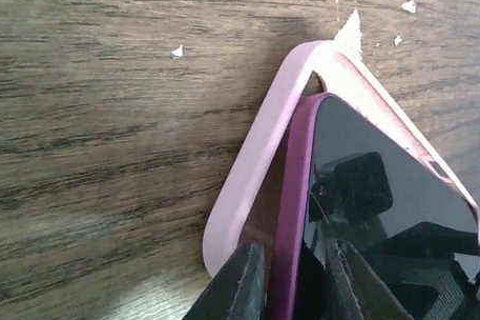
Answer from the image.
> Is 13 centimetres forward too far, in the sense that the gripper's fingertips would go past the pink case near [345, 77]? Reply YES or NO.
YES
> Which way in the image should the gripper move, vertically, to back off from the pink case near [345, 77]? Reply with up or down.
down
> are your jaws right of the phone near [354, 187]? Reply YES or NO.
NO
